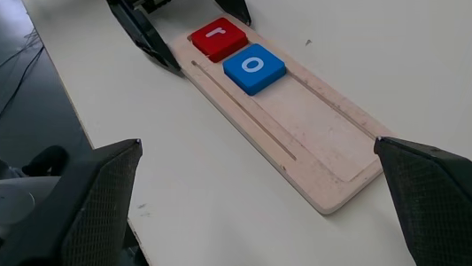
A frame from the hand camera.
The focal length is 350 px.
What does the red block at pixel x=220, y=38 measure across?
approx. 3.4 centimetres
